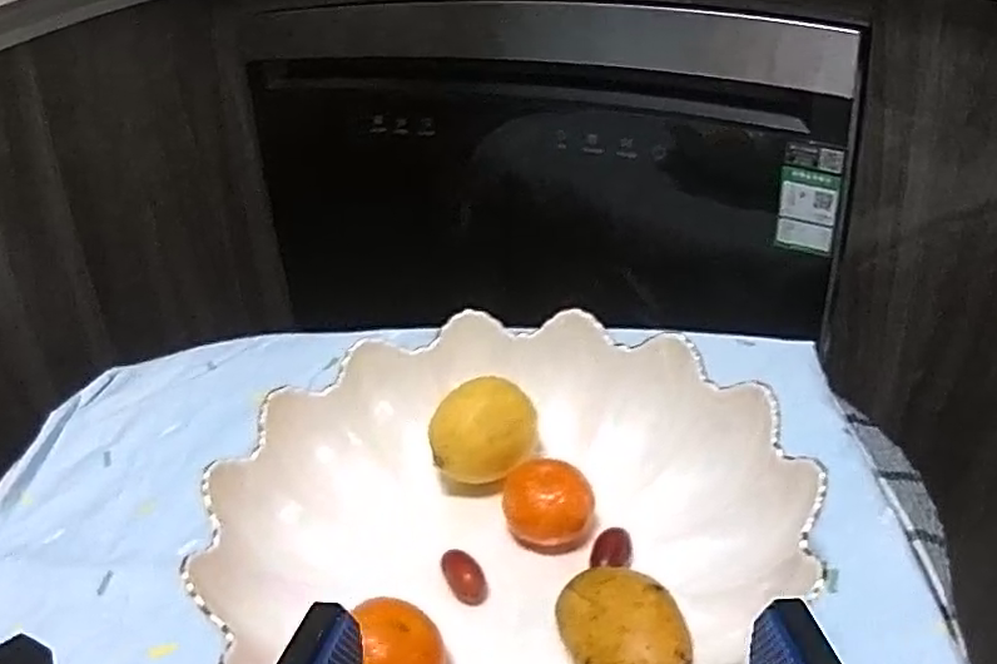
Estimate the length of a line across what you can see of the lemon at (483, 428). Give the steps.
Actual size ≈ 5.9 cm
Edge pixels: (438, 468), (524, 392)
Size in the image = √((524 − 438)² + (468 − 392)²) = 115 px
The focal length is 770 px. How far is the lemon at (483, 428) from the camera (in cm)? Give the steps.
Distance = focal length × actual size / size in the image = 770 × 5.9 / 115 = 39.5 cm
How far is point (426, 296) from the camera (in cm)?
75.5
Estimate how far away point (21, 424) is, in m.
0.602
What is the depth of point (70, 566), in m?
0.369
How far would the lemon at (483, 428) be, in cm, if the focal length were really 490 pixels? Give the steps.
Distance = focal length × actual size / size in the image = 490 × 5.9 / 115 = 25.1 cm
